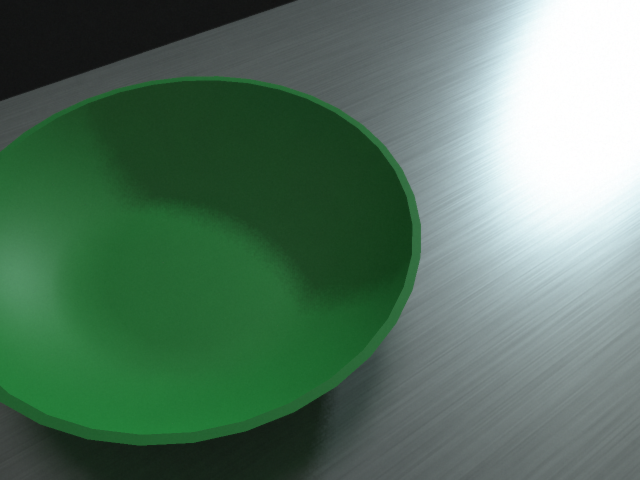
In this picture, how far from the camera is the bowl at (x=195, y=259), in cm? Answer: 24.3 cm
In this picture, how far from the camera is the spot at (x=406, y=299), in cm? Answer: 19.9 cm
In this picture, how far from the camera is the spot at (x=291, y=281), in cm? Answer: 23.8 cm
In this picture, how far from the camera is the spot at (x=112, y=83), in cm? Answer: 31.9 cm
